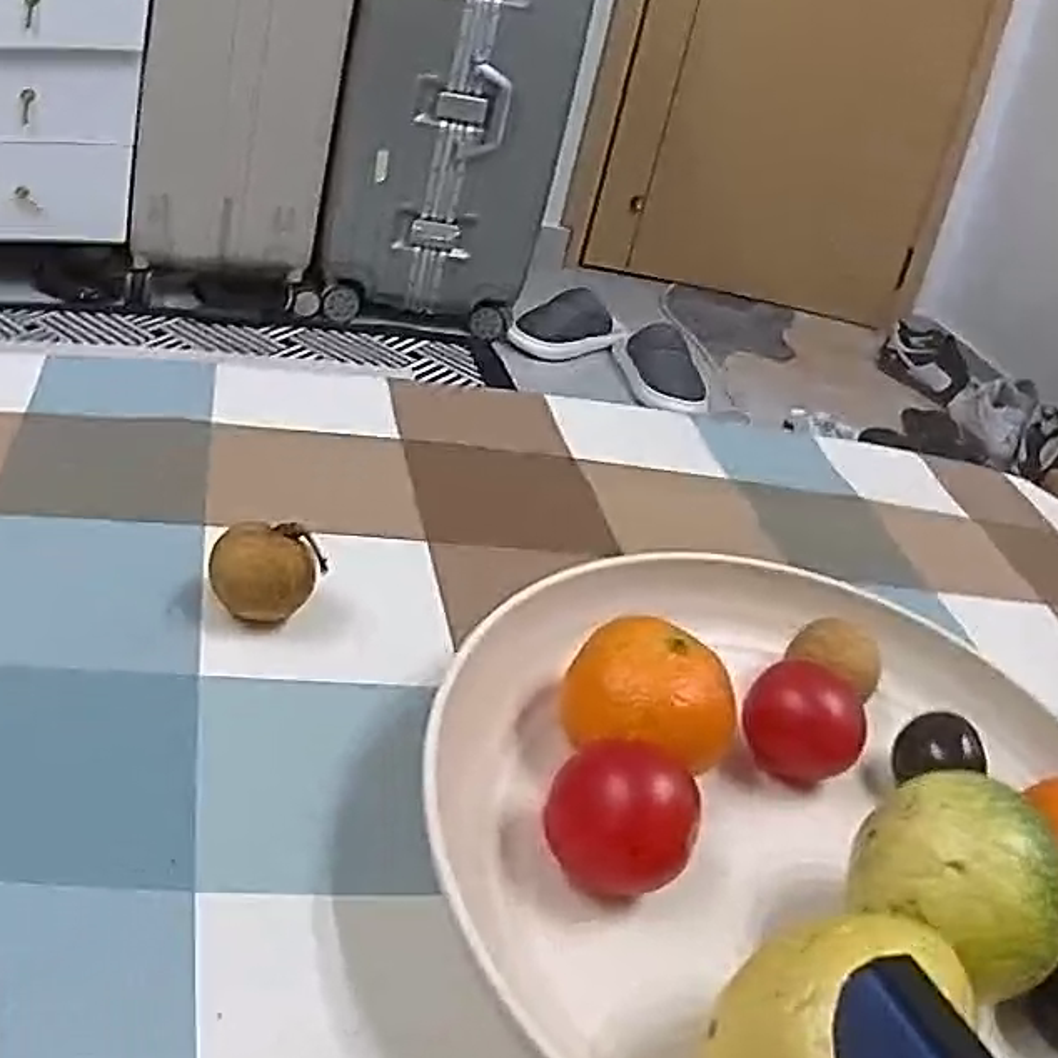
**Question:** Suppose a caption reads 'the small brown fruit at column 267, row 571 appears on the right side of the tomato at column 619, row 811'. Is the caption correct?
**Answer:** no

**Question:** In image pixels, stepping by dx = x of the small brown fruit at column 267, row 571 minus x of the tomato at column 619, row 811 moves you which way, right or left?
**Answer:** left

